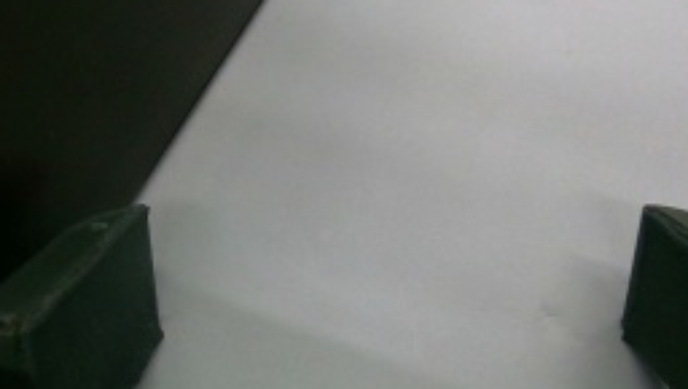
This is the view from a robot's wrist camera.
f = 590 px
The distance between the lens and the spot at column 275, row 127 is 15.6 centimetres.
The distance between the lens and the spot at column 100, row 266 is 8.0 centimetres.
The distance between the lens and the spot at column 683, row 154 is 14.6 centimetres.
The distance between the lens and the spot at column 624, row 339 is 12.3 centimetres.
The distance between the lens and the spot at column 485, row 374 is 12.3 centimetres.
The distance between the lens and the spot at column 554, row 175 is 14.5 centimetres.
